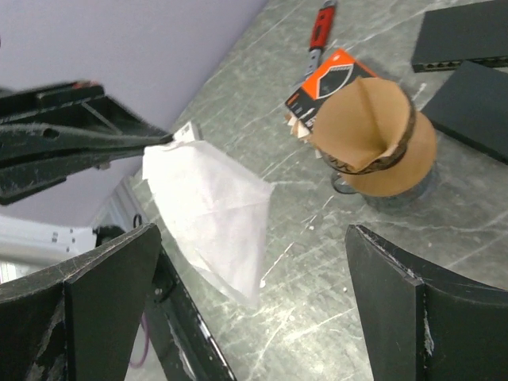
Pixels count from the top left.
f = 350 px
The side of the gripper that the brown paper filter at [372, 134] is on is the right.
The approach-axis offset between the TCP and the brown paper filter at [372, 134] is 0.238 meters.
